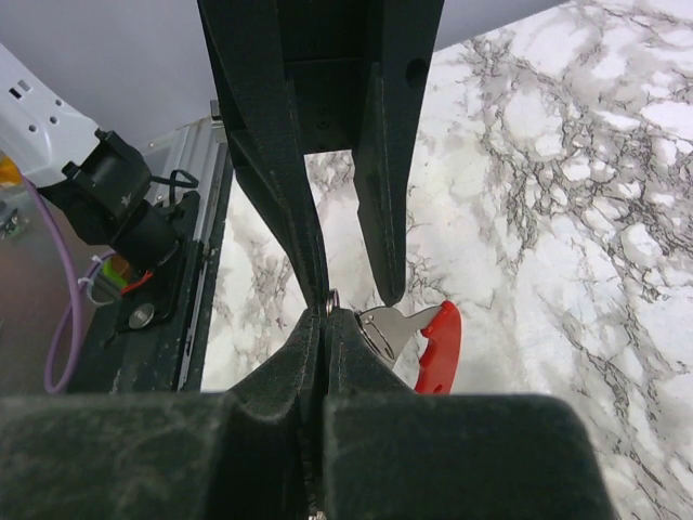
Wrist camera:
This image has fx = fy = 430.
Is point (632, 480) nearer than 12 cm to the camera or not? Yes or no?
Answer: no
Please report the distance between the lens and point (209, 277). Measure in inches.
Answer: 18.0
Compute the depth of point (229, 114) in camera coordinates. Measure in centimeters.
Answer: 15.7
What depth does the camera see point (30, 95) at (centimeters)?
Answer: 33.7
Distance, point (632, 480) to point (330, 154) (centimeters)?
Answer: 41.5
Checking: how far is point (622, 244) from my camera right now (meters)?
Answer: 0.312
